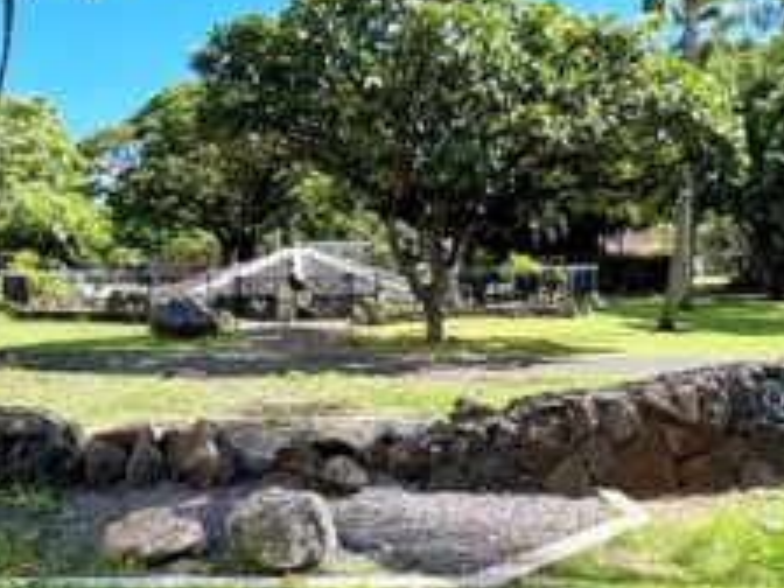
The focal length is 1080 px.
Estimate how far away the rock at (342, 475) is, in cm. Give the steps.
Edges: (315, 475), (369, 475)
Actual size ~ 32.4 cm
Apparent size = 369 - 315 = 54 px
Distance = focal length * actual size / apparent size = 1080 * 32.4 / 54 = 648.0 cm
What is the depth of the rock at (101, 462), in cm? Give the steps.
Edges: (96, 436), (96, 488)
Actual size ~ 32.7 cm
Apparent size = 488 - 436 = 52 px
Distance = focal length * actual size / apparent size = 1080 * 32.7 / 52 = 679.2 cm
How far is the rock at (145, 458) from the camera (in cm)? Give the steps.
Edges: (144, 435), (144, 488)
Actual size ~ 33.3 cm
Apparent size = 488 - 435 = 53 px
Distance = focal length * actual size / apparent size = 1080 * 33.3 / 53 = 678.6 cm
